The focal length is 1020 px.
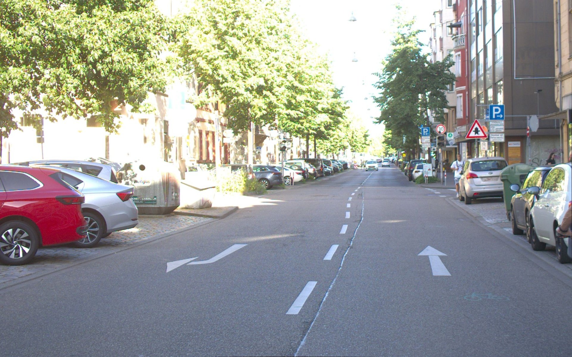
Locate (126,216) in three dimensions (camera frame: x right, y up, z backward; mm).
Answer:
(-2803, -733, -18181)

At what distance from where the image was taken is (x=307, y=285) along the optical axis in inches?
503

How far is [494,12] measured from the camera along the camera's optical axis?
7197cm

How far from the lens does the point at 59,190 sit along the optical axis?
15195 mm

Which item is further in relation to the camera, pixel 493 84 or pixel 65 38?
pixel 493 84

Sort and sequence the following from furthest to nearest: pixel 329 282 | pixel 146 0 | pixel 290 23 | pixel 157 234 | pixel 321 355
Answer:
pixel 290 23 > pixel 146 0 > pixel 157 234 > pixel 329 282 > pixel 321 355

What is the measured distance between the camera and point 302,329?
9346 mm

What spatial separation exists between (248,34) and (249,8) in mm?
1279

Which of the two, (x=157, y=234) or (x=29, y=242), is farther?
(x=157, y=234)

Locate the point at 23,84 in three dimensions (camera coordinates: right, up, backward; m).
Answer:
(-5.84, 2.02, -22.93)

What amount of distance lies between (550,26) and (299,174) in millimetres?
18134

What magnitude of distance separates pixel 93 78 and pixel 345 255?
1427 centimetres

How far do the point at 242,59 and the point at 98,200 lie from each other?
31.6 m

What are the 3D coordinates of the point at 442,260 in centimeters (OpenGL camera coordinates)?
(250, -135, -1614)

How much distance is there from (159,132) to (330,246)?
38.3 metres

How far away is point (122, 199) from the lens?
59.9ft

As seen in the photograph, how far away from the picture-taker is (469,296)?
39.0 feet

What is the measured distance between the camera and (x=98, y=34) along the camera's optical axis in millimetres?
23329

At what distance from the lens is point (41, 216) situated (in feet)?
49.1

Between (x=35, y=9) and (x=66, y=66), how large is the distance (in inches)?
76.0

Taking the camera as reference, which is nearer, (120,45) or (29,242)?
(29,242)

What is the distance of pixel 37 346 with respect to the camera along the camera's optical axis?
8.47 m

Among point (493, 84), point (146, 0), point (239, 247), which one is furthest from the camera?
point (493, 84)
